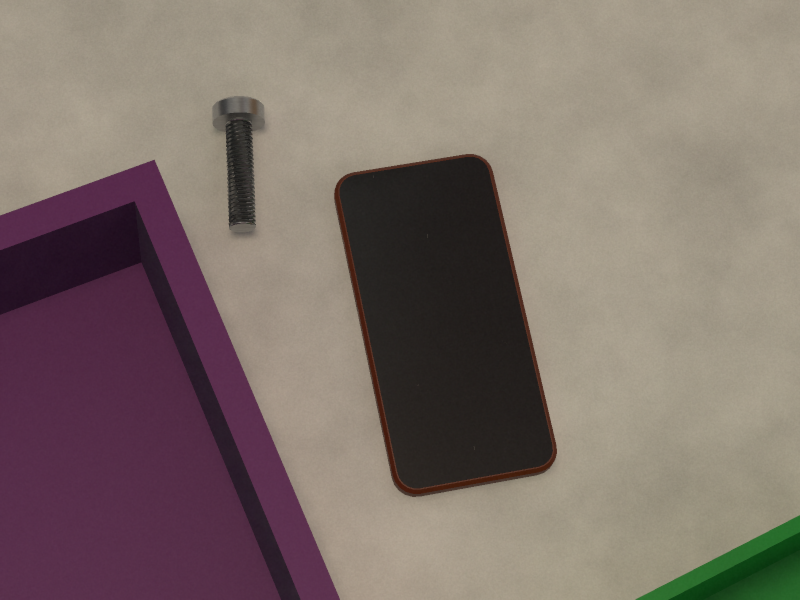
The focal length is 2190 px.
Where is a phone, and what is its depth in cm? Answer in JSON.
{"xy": [444, 325], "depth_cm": 93.4}
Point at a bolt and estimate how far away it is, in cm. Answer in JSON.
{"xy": [239, 155], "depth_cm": 94.3}
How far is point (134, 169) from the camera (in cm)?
87.5
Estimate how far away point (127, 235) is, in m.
0.902
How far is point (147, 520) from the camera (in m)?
0.903
